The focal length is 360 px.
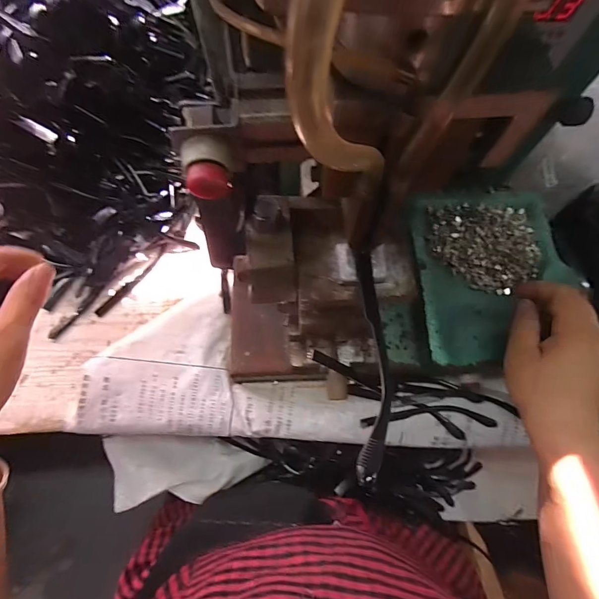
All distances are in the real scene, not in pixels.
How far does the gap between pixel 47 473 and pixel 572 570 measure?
4.412 feet

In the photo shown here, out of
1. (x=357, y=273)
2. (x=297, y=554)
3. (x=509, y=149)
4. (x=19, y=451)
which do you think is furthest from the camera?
(x=19, y=451)

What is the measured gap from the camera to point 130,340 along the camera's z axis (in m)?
0.408

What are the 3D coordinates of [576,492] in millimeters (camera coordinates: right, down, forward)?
(210, 146, 273)

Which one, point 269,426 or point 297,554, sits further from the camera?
point 269,426

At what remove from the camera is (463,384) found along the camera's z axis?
16.13 inches

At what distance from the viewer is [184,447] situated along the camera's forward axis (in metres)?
0.485

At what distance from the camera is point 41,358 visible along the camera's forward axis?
42.2 centimetres

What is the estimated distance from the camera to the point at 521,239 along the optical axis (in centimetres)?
40.8

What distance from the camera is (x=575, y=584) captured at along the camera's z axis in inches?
10.98

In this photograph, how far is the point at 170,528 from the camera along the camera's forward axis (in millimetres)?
467

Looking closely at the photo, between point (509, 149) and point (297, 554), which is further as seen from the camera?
point (297, 554)

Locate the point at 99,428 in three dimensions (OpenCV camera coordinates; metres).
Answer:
(-0.222, 0.143, 0.401)

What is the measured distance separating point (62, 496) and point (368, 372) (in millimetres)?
1229

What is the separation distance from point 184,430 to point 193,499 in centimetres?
11.1

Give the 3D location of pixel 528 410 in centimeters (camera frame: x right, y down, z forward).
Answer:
(18.6, 9.0, 29.3)

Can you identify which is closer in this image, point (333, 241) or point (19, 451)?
point (333, 241)

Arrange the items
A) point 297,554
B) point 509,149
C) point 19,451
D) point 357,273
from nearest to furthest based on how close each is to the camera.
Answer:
point 509,149 < point 357,273 < point 297,554 < point 19,451

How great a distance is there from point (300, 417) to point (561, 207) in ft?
1.333

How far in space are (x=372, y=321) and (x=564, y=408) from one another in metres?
0.183

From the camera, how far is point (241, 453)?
0.490 m

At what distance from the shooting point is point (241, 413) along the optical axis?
0.400 metres

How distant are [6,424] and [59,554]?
1.029 m
